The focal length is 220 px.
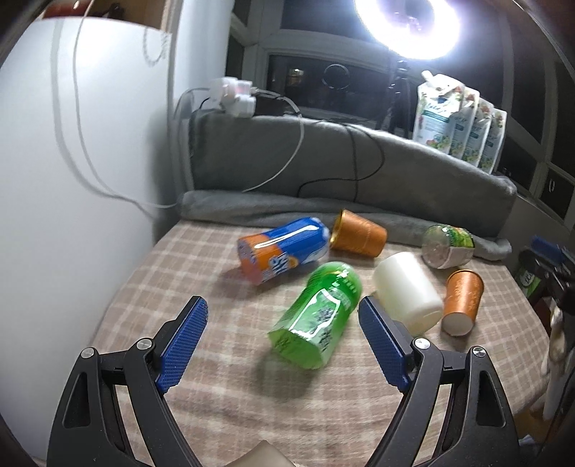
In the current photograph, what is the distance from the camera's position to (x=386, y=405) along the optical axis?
161mm

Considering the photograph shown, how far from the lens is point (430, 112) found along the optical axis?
398 millimetres

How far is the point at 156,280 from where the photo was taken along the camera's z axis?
276mm

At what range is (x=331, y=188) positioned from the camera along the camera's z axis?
1.354 ft

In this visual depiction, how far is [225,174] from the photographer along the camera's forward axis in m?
0.418

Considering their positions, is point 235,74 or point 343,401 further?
point 235,74

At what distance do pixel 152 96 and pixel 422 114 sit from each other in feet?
2.011

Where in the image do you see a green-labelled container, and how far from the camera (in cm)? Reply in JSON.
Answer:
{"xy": [447, 240], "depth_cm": 30.6}

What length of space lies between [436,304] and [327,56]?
1139 mm

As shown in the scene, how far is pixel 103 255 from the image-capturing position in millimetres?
254

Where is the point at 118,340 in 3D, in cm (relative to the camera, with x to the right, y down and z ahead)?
(-19.3, 12.0, 18.7)

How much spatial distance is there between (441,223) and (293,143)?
0.380m

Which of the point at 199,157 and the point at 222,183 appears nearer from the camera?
the point at 199,157

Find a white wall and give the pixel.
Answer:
(72, 179)

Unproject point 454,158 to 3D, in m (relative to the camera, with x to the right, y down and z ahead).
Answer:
(0.373, -0.173, 0.351)

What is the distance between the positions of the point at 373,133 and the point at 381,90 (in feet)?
2.880

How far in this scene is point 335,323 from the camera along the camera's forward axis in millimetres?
190

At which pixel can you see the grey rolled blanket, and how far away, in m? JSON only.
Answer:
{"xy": [287, 204], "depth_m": 0.405}

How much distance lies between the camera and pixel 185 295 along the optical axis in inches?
10.33

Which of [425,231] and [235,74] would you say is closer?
[425,231]

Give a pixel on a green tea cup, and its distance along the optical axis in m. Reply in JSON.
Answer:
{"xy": [318, 314], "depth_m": 0.192}

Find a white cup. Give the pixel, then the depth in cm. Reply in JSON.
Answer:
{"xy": [408, 289], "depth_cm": 22.5}
